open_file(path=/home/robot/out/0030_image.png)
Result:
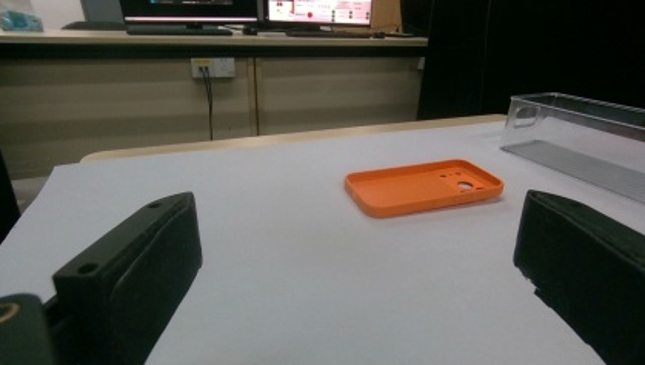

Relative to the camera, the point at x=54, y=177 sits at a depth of 14 inches.
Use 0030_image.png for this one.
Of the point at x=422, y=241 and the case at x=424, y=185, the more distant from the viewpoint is the case at x=424, y=185.
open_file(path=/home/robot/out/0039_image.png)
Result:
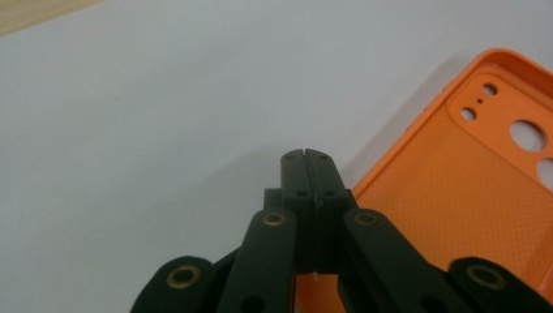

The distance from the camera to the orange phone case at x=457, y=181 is 5 inches.
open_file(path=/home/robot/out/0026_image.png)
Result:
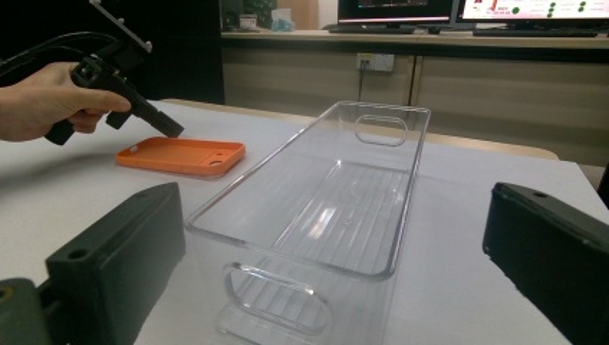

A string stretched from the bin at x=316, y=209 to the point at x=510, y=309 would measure 6 inches.
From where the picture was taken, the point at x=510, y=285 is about 8 inches away.
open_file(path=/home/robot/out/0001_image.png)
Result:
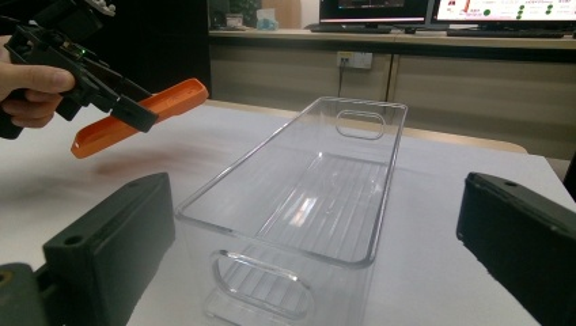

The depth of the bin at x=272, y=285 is 8 inches.
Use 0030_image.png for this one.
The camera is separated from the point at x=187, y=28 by 64 inches.
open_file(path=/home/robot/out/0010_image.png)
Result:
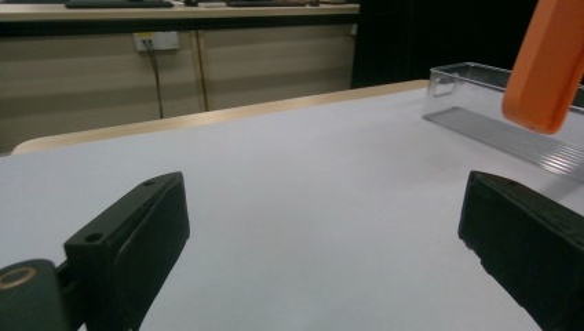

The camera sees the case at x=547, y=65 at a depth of 8 inches.
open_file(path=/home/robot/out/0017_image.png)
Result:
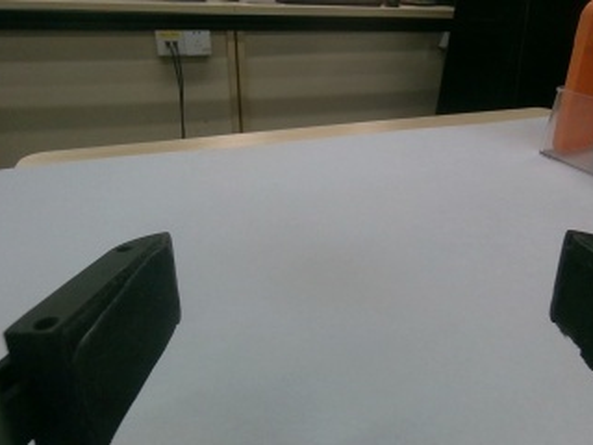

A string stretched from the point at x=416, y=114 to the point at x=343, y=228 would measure 69 inches.
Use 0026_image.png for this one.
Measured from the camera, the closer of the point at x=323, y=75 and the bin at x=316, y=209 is the bin at x=316, y=209.
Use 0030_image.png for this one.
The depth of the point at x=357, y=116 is 72 inches.
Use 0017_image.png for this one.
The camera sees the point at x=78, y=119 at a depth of 53 inches.
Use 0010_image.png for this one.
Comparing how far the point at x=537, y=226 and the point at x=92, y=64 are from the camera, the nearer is the point at x=537, y=226.
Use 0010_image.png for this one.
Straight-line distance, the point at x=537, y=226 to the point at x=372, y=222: 7 inches.
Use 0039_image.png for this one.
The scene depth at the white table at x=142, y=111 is 5 inches.
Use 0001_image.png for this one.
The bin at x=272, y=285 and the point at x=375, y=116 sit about 9 inches from each other.
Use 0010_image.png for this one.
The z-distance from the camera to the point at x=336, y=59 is 73 inches.
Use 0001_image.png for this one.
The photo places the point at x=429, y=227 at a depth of 10 inches.
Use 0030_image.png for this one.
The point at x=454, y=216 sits 12 inches from the camera.
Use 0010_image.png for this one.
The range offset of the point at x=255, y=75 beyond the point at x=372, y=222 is 54 inches.
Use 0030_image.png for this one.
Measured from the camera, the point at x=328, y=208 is 12 inches away.
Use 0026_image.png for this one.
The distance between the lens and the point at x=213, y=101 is 60 inches.
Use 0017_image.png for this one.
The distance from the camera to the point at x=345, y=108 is 68 inches.
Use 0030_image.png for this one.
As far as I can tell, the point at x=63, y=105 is 48 inches from the camera.
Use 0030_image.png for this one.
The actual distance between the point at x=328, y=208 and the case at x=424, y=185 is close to 4 inches.
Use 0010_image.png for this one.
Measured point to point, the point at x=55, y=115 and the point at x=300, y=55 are 48 inches apart.
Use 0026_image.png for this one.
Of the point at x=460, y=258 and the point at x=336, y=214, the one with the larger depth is the point at x=336, y=214.
